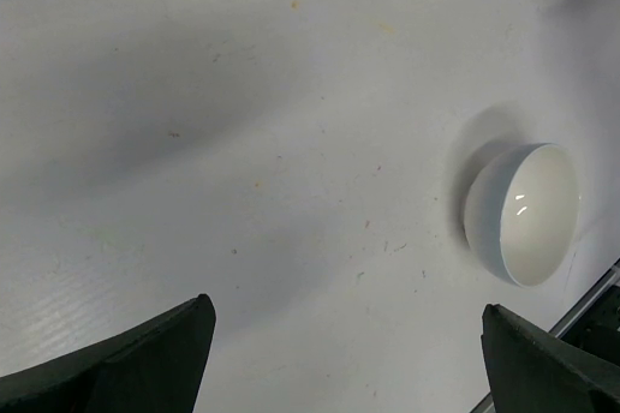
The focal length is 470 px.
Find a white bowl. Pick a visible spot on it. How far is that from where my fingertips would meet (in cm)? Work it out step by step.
Where the fingertips would meet: pixel (346, 312), depth ≈ 14.9 cm
White bowl: pixel (523, 204), depth ≈ 42.6 cm
Ahead = object depth - fingertip depth = 42.6 - 14.9 = 27.7 cm
Right of the fingertips ≈ 15.0 cm
Down from the fingertips ≈ -6.5 cm
Total distance = sqrt(ahead^2 + right^2 + down^2) = sqrt(27.7^2 + 15.0^2 + (-6.5)^2) = 32.2 cm
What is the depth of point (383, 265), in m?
0.367
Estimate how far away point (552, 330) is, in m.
0.570
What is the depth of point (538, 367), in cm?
10.0
